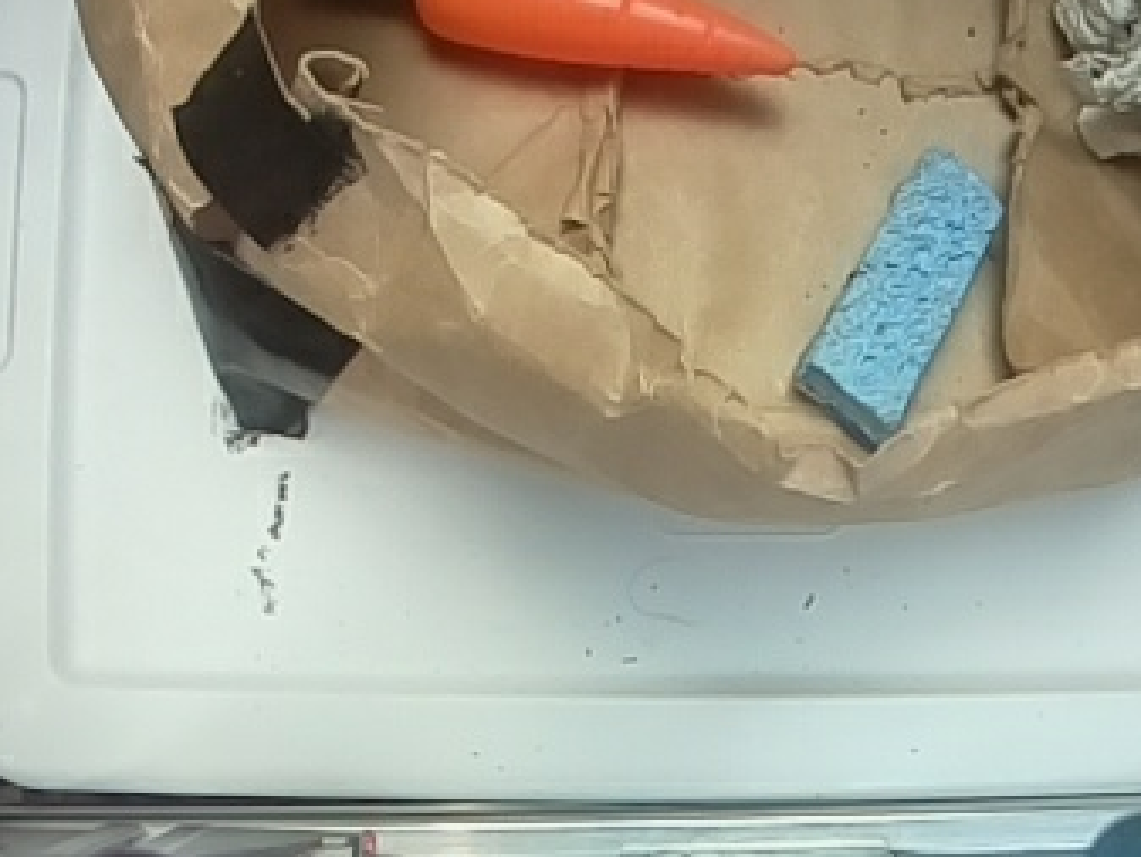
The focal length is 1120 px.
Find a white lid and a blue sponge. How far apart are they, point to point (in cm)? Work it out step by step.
White lid: pixel (733, 648), depth ≈ 27.8 cm
Blue sponge: pixel (909, 296), depth ≈ 26.4 cm
Difference in the image plane ≈ 9.4 cm
Depth difference = 27.8 - 26.4 = 1.4 cm
Distance = sqrt(difference in the image plane^2 + depth difference^2) = sqrt(9.4^2 + 1.4^2) = 9.5 cm
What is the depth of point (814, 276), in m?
0.284
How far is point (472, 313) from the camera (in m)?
0.163
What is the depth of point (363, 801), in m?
0.280
